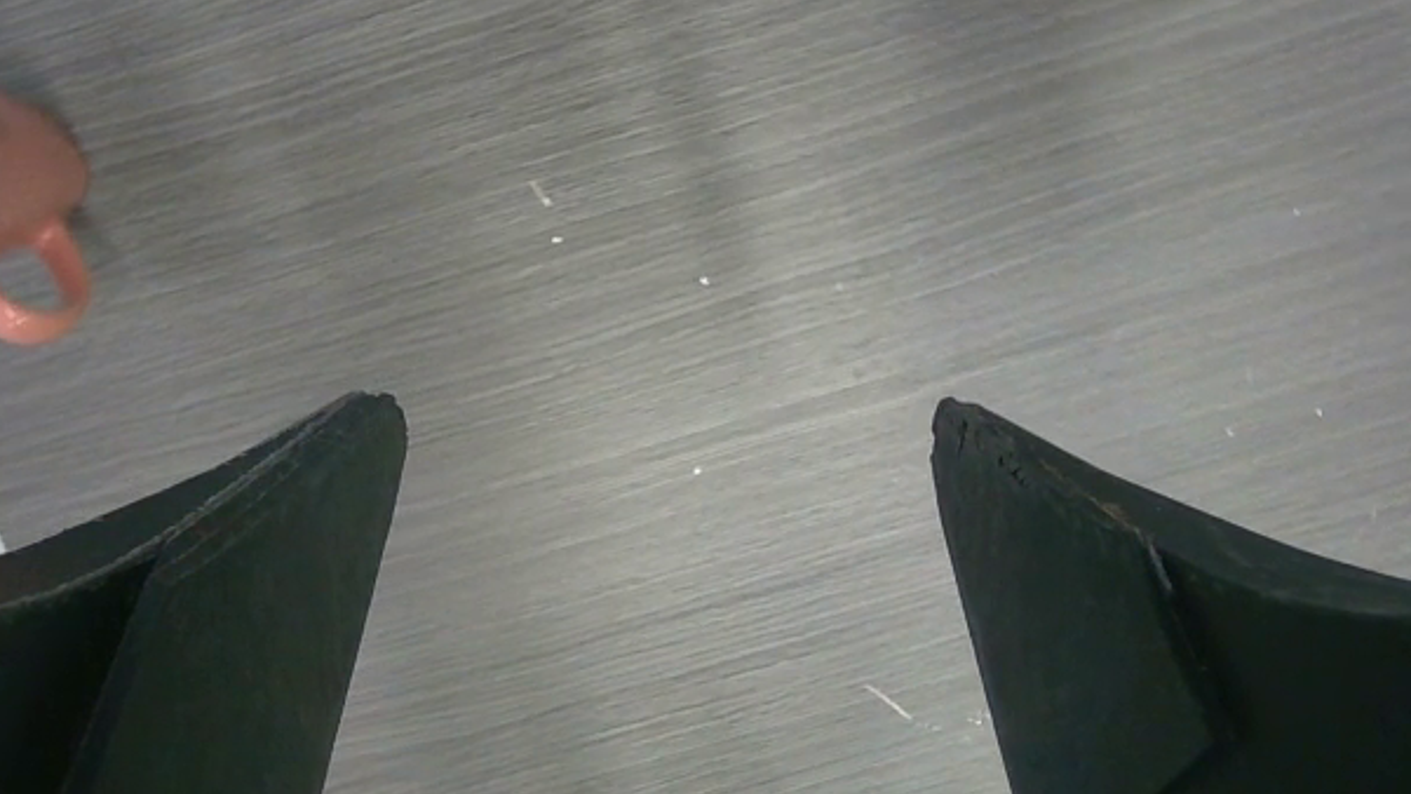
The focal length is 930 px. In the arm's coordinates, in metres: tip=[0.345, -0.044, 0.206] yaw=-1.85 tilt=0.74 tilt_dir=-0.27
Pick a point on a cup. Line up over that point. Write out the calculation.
Cup: pixel (12, 172)
Where the gripper would land: (675, 273)
Error right in the picture ~ -0.203 m
Error up in the picture ~ 0.037 m
Picture right, in the arm's axes = (cos(yaw), sin(yaw)) = (cos(-1.85), sin(-1.85)) = (-0.276, -0.961)
Picture up, in the arm's axes = (-sin(yaw), cos(yaw)) = (0.961, -0.276)
Move = error right * picture right + error up * picture up = -0.203 * (-0.276, -0.961) + 0.037 * (0.961, -0.276) = (0.092, 0.185) m
Target = tip + move = (0.345, -0.044) + (0.092, 0.185) = (0.437, 0.141) m
Distance to move = sqrt(0.092**2 + 0.185**2) = 0.207 m
Lined up before moving (within 0.02 m)? 0.207 >= 0.02, so no
